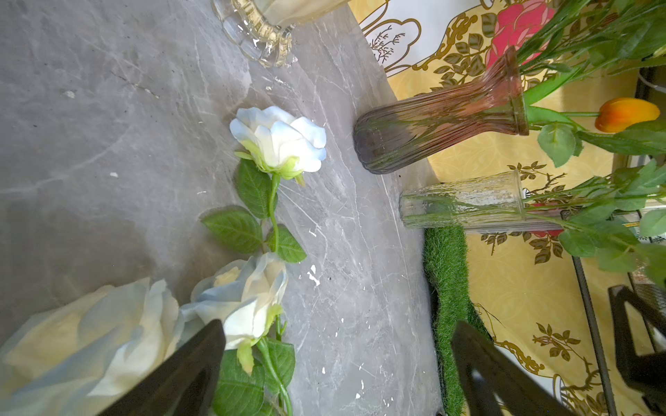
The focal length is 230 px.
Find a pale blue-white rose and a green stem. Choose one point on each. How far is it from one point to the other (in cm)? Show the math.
Pale blue-white rose: at (283, 140), depth ≈ 19.7 cm
Green stem: at (276, 176), depth ≈ 22.7 cm
Gap in the image plane ≈ 2.9 cm
Depth gap = 22.7 - 19.7 = 3.0 cm
Straight-line distance = √(gap in the image plane² + depth gap²) = √(2.9² + 3.0²) = 4.2 cm
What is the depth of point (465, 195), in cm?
40.0
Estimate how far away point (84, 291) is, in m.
0.139
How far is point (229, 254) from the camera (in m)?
0.207
